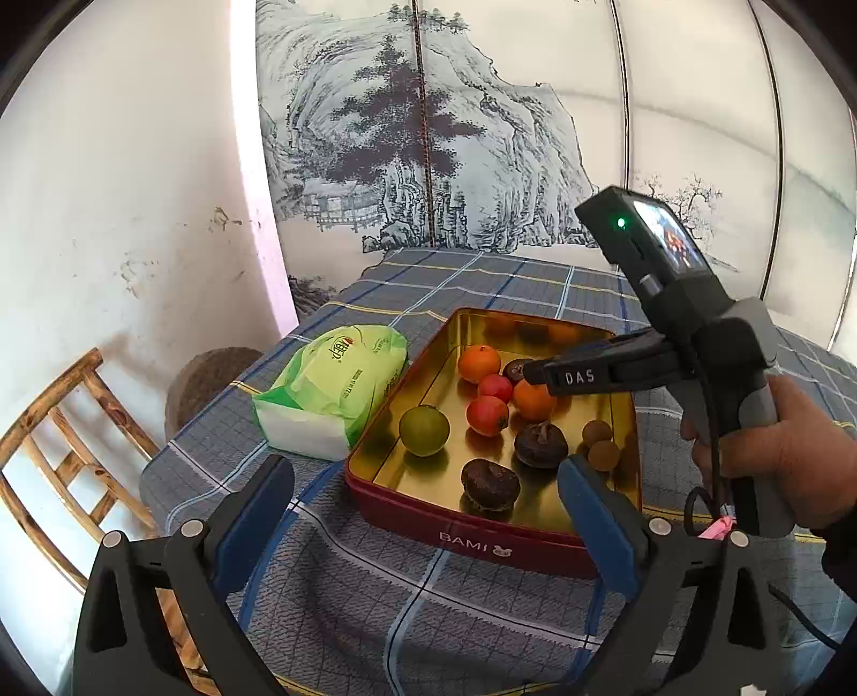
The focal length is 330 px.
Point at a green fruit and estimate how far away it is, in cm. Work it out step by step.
Position in the image: (423, 430)
Edges: (398, 430), (450, 430)
Size in pixels = 450 − 398 = 52 px
True size ≈ 3.8 cm
Depth = focal length × true size / size in pixels = 330 × 3.8 / 52 = 24.1 cm
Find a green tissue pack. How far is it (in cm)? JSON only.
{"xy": [332, 391], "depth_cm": 23.3}
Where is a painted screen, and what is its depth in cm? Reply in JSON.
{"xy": [429, 134], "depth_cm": 65.7}
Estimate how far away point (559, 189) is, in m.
0.67
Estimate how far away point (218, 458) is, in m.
0.25
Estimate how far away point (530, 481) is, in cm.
22.5
